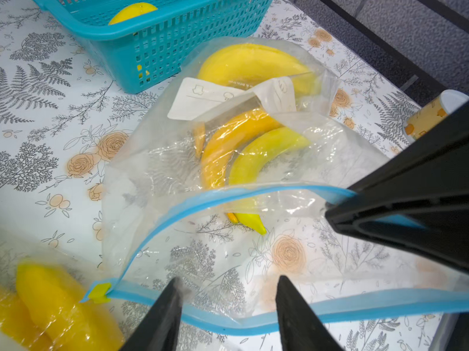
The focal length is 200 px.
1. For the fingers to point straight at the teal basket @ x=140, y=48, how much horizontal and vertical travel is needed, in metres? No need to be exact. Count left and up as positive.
[0.10, 0.10]
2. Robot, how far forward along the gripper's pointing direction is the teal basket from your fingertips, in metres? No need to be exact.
0.19
